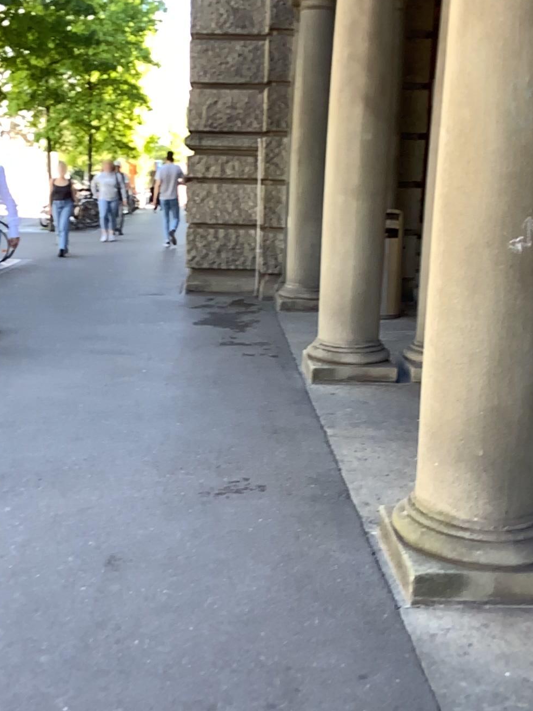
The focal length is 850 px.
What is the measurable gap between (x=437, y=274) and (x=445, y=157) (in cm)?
38

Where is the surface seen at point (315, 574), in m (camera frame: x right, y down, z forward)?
(0.17, 0.77, 3.04)

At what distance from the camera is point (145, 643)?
2595mm

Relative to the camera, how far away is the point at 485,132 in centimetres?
270

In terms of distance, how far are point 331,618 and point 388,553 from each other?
384mm

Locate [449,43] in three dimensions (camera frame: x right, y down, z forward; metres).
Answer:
(0.58, -0.99, 2.70)

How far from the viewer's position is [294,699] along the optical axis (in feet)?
7.64

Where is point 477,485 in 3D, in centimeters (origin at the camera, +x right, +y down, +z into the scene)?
(70, 43, 290)

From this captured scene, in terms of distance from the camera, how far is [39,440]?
177 inches

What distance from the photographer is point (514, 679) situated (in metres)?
2.44

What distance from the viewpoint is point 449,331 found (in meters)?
2.83

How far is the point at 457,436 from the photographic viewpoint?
288cm

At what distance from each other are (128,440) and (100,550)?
4.34 feet

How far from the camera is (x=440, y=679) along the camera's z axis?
244 cm

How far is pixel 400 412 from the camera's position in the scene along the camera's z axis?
4.99 metres
